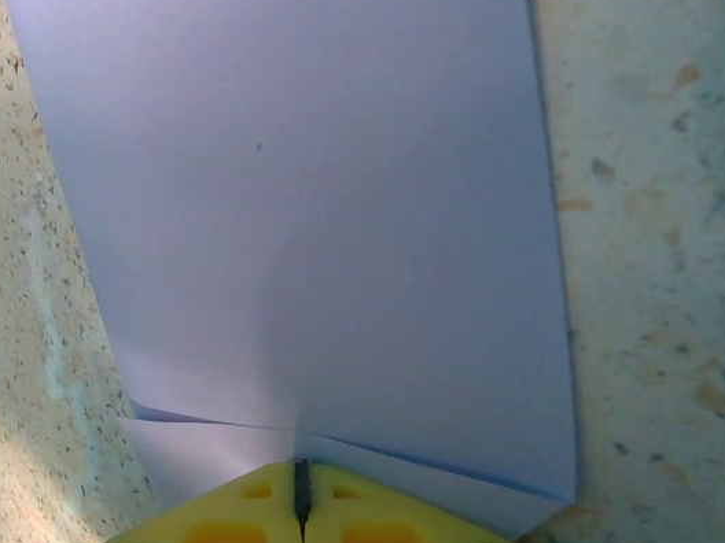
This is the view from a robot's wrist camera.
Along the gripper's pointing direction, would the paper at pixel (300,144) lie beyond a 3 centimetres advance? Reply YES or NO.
NO
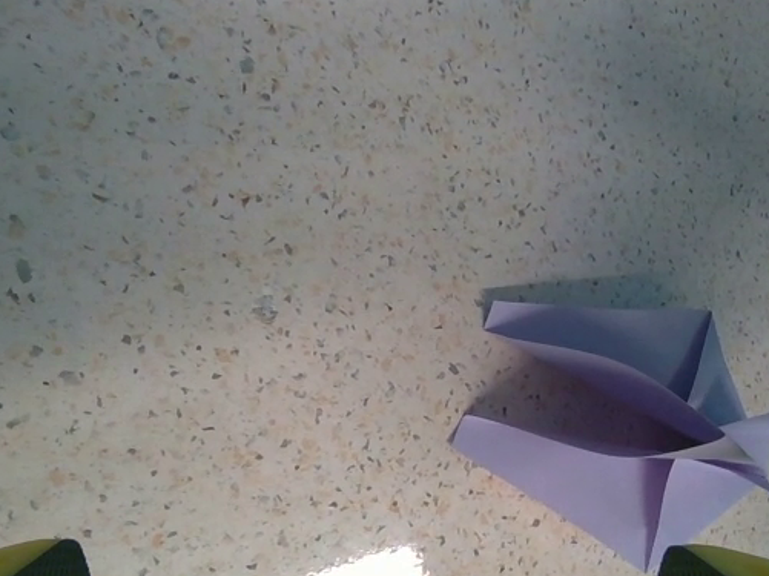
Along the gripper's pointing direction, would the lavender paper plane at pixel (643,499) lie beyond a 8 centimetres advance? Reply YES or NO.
YES
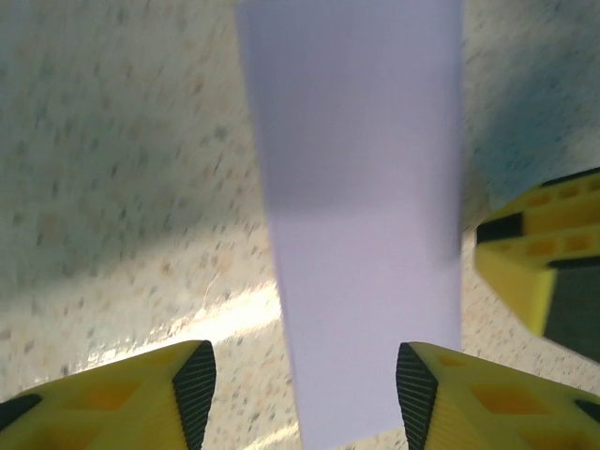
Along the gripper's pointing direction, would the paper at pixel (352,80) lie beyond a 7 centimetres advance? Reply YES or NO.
YES
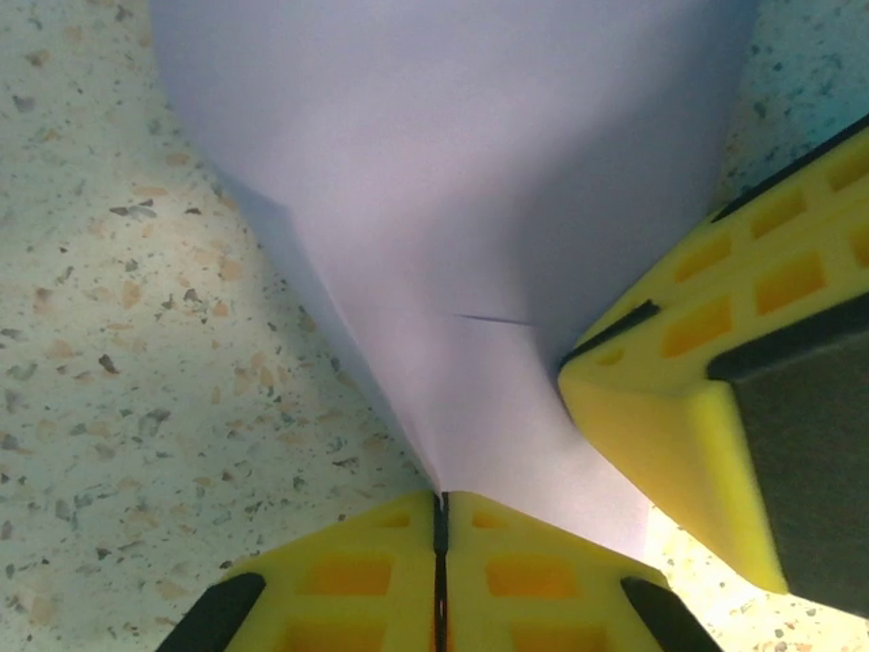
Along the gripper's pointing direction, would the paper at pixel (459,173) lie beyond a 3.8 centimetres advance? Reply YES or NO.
NO
